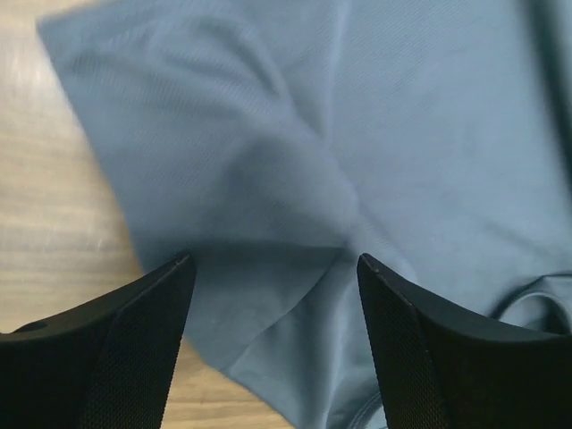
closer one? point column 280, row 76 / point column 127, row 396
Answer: Point column 127, row 396.
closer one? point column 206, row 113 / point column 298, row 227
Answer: Point column 206, row 113.
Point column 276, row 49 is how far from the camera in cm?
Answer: 16.1 centimetres.
